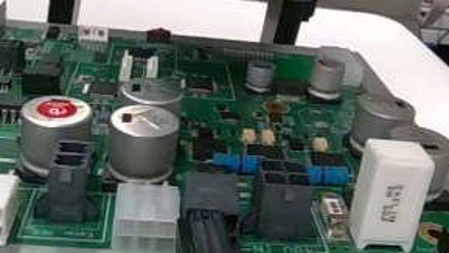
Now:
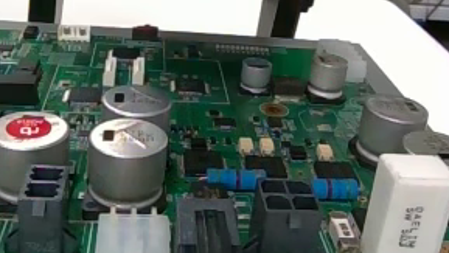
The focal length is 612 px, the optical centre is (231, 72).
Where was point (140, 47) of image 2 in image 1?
[154, 48]
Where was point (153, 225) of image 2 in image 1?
[164, 194]
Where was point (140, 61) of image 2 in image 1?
[154, 60]
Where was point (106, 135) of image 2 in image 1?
[124, 118]
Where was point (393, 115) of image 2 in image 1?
[384, 112]
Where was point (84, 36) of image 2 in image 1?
[102, 37]
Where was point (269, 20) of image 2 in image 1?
[272, 27]
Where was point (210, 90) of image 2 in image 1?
[217, 88]
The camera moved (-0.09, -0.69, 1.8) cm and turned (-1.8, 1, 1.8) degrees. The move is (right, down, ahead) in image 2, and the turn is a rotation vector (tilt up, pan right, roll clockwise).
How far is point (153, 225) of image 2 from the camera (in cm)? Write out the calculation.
In image 1: (164, 194)
Lens distortion: small
With the camera's turn undone = (164, 194) rotated by (1.8, -1, -1.8) degrees = (157, 177)
Parallax in y = 177 − 225 = -48 px
Pixels from centre = 177 − 72 = 105 px
Depth = (focal length × move down − pixels from centre × move ahead) / parallax = (612 × (-0.69) − 105 × 1.8) / (-48) = (-422.28 − 189) / (-48) = -611.28 / (-48) = 12.7 cm
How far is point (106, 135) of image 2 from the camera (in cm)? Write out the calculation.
In image 1: (124, 118)
Lens distortion: small
With the camera's turn undone = (124, 118) rotated by (1.8, -1, -1.8) degrees = (114, 102)
Parallax in y = 102 − 135 = -33 px
Pixels from centre = 102 − 72 = 30 px
Depth = (focal length × move down − pixels from centre × move ahead) / parallax = (612 × (-0.69) − 30 × 1.8) / (-33) = (-422.28 − 54) / (-33) = -476.28 / (-33) = 14.4 cm
